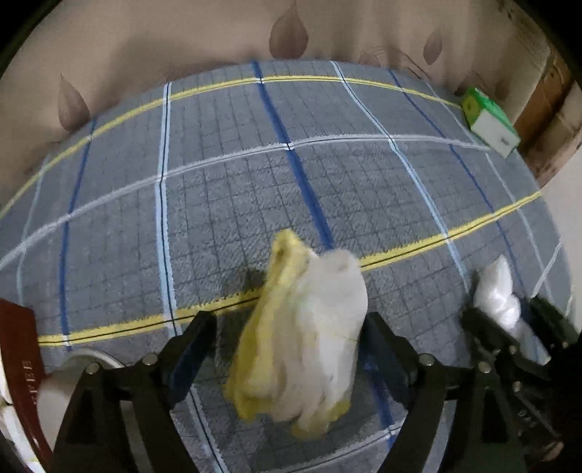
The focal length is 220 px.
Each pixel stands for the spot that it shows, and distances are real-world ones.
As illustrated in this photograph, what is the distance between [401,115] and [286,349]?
28.3 centimetres

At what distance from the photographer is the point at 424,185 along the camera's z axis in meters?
0.173

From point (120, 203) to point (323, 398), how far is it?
0.654 feet

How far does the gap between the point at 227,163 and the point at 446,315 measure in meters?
0.207

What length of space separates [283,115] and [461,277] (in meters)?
0.219

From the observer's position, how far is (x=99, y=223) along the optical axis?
0.137 meters

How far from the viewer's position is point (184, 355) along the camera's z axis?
7.4 cm

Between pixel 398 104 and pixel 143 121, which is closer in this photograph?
pixel 143 121

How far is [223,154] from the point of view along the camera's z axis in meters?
0.168

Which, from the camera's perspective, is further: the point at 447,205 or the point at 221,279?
the point at 447,205

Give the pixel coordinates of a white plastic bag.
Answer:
(497,295)

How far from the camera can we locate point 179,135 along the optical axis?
0.567ft

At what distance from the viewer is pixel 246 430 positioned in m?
0.096

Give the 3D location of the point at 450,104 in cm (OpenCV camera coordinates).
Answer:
(31.5, -28.1, 27.0)

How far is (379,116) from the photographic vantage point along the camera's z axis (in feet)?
0.671

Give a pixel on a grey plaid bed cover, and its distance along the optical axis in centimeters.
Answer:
(218, 182), 15.7 centimeters

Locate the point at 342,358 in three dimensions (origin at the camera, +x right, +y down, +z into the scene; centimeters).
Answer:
(2.6, 5.0, 9.3)

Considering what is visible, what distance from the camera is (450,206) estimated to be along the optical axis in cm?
16.8

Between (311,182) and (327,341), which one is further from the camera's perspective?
(311,182)
